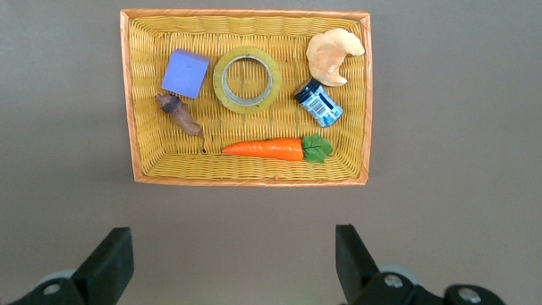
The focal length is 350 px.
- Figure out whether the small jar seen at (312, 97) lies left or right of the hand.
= right
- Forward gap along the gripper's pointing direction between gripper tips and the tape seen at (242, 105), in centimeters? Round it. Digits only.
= 42
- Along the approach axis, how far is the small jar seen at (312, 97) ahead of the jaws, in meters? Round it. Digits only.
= 0.42
